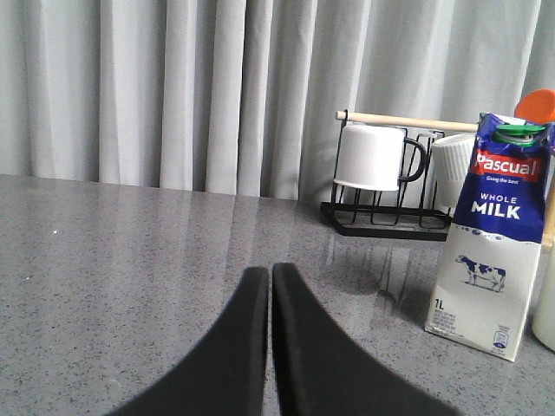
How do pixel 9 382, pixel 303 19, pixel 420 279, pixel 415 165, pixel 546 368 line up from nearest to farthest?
pixel 9 382, pixel 546 368, pixel 420 279, pixel 415 165, pixel 303 19

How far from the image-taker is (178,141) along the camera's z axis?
0.766 metres

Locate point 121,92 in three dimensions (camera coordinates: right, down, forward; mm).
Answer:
(-268, -166, 734)

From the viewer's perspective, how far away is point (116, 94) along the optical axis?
0.727 metres

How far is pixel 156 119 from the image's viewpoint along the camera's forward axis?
2.558 ft

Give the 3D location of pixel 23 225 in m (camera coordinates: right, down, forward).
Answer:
(-0.319, 0.046, 0.539)

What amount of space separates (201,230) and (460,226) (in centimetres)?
34.8

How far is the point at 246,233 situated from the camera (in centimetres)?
60.5

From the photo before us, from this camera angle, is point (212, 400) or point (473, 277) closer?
point (212, 400)

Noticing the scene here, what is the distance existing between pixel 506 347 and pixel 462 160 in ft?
1.072

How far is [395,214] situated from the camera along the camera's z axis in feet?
2.520

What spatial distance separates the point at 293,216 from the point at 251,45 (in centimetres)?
30.5

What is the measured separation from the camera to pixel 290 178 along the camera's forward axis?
818mm

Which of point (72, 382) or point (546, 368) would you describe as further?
point (546, 368)

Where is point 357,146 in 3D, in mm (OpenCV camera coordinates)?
(114, -60, 610)

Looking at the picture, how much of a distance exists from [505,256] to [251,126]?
1.672 ft

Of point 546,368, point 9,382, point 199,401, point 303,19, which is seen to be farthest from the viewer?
point 303,19

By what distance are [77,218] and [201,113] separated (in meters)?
0.299

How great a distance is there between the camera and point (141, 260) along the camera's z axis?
0.480 metres

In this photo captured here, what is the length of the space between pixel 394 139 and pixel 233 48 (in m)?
0.322

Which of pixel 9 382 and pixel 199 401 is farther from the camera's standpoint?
pixel 9 382

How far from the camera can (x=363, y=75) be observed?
782mm

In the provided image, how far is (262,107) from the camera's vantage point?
76.9 centimetres
